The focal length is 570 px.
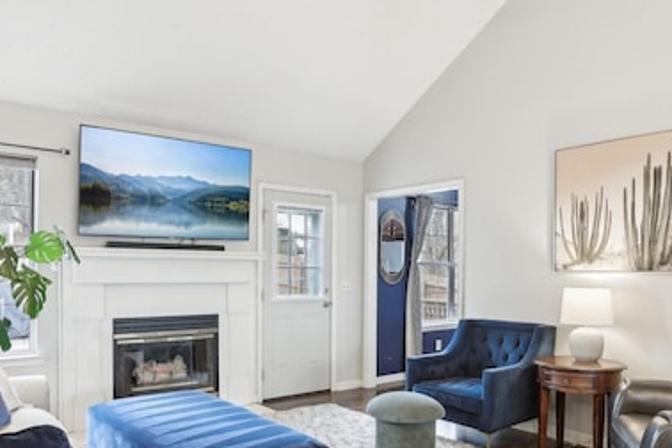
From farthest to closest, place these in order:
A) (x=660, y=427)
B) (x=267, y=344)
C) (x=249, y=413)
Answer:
(x=267, y=344) > (x=249, y=413) > (x=660, y=427)

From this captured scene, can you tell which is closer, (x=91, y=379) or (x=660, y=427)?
(x=660, y=427)

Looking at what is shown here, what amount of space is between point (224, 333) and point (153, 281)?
2.54 ft

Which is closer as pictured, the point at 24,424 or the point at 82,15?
the point at 24,424

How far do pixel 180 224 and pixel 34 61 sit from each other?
1495mm

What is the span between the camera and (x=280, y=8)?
4061 millimetres

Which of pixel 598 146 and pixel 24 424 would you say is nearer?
pixel 24 424

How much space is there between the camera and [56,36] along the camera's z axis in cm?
376

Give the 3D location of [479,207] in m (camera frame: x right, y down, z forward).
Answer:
(1.18, -0.12, 4.66)

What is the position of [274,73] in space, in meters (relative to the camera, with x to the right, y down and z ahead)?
(-0.47, -1.15, 4.62)

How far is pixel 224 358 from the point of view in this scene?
4.89 meters

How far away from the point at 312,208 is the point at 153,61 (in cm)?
202

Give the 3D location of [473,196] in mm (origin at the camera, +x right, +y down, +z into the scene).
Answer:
(1142, -213, 4708)

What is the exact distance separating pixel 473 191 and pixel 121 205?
9.12ft

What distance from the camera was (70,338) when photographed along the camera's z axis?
4173mm

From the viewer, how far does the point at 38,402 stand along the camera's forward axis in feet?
9.87

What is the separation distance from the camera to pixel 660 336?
11.5 ft

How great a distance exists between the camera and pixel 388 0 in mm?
4263

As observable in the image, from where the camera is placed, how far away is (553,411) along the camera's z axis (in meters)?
4.04

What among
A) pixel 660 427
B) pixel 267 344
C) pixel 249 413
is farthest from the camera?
pixel 267 344

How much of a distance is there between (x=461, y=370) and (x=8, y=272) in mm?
3142

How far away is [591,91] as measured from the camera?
4001 millimetres

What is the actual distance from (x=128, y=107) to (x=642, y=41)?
3654mm
